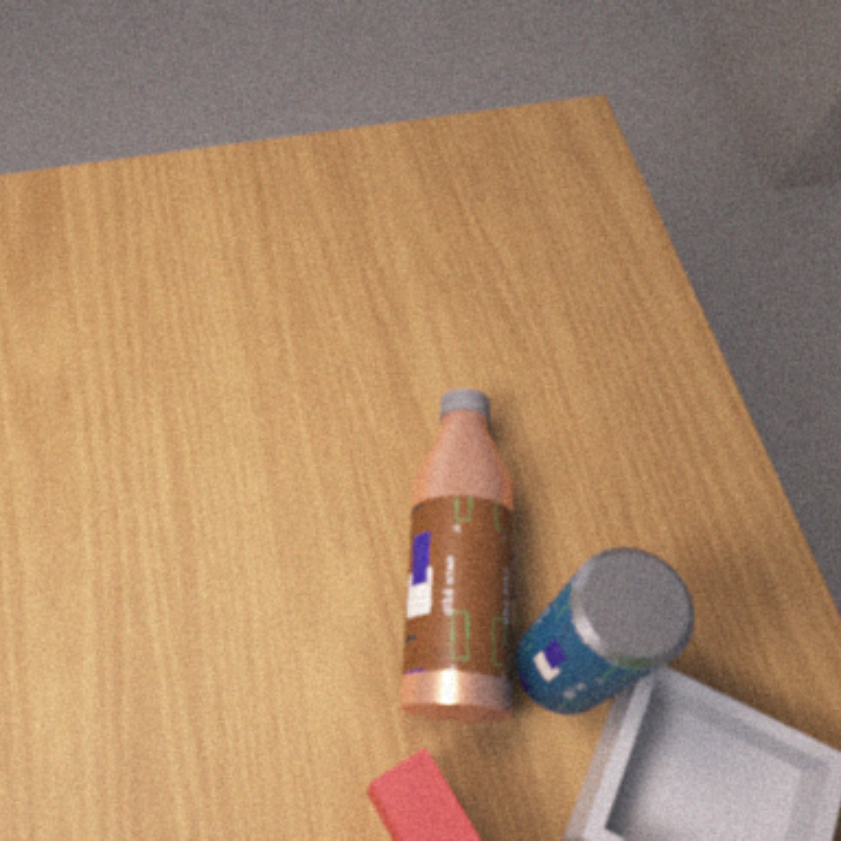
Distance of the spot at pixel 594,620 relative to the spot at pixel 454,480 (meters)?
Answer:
0.131
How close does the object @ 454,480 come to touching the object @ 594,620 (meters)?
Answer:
0.006
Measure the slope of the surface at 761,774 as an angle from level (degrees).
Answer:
0
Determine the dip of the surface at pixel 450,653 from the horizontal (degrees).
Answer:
14
